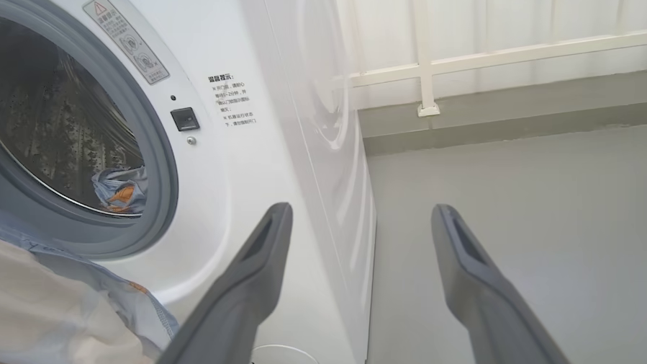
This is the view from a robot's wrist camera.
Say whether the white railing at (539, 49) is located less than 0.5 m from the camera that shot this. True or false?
False
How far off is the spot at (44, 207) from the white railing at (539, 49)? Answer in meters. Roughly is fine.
About 1.30 m, straight-line.
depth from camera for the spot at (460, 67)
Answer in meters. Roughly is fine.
It's 1.15 m away.
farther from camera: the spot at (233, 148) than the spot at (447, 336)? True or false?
False
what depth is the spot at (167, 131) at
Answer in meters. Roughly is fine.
Close to 0.36 m.
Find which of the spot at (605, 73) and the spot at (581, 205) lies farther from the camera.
The more distant is the spot at (605, 73).
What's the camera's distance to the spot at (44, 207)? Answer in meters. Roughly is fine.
Somewhere near 0.52 m.
